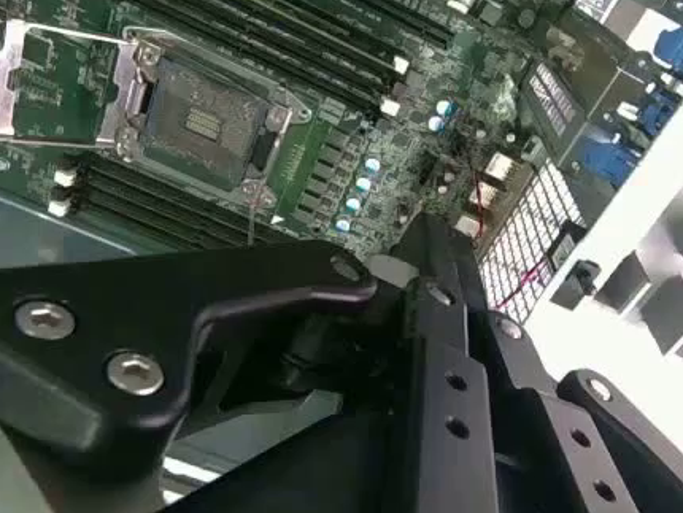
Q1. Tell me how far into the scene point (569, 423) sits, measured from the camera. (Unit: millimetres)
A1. 91 millimetres.

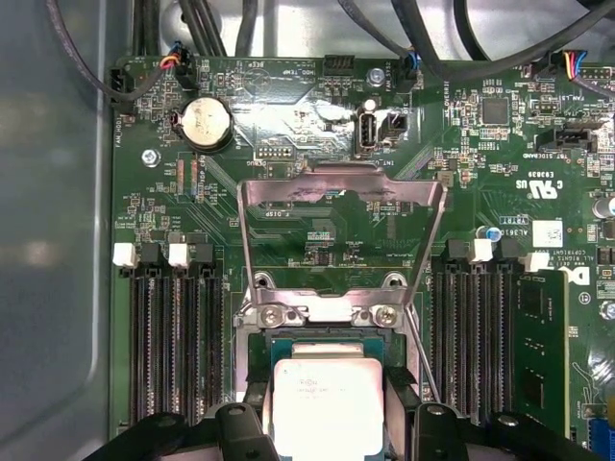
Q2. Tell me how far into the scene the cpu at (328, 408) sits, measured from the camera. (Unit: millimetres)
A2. 143 millimetres.

